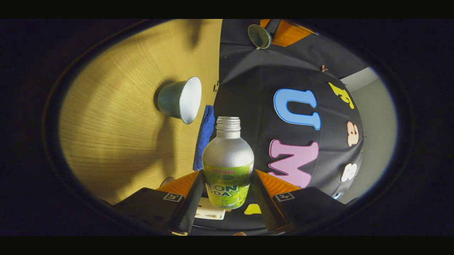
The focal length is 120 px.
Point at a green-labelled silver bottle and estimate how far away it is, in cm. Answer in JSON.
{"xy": [228, 166], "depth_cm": 11.3}
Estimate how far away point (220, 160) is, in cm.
11.4
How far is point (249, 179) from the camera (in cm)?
13.1
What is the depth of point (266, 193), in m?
0.089
